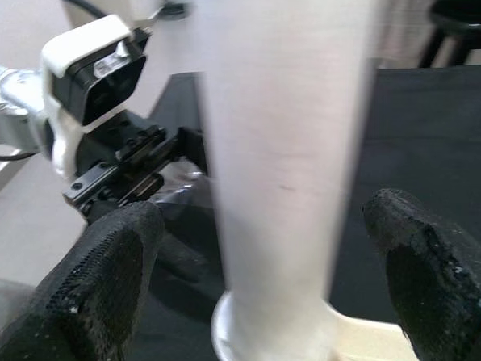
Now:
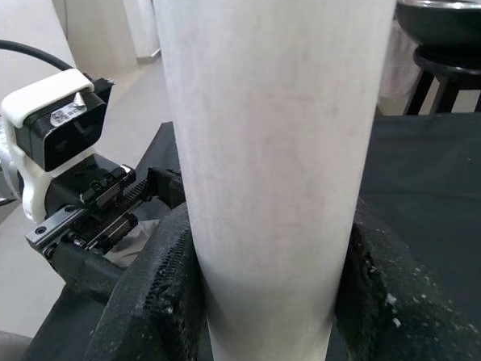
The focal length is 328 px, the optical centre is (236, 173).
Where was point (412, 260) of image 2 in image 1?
on the gripper
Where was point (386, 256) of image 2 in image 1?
on the gripper
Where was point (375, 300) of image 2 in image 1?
on the gripper
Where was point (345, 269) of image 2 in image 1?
on the gripper
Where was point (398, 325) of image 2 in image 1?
on the gripper
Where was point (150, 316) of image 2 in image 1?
on the gripper
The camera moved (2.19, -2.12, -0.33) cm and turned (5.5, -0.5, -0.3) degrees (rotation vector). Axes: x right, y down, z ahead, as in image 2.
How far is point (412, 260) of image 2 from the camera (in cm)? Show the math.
In image 1: it moves with the camera, so can't triangulate
Depth by eye ≈ 6.4 cm
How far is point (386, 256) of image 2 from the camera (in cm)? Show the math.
In image 1: it moves with the camera, so can't triangulate
Depth by eye ≈ 6.4 cm
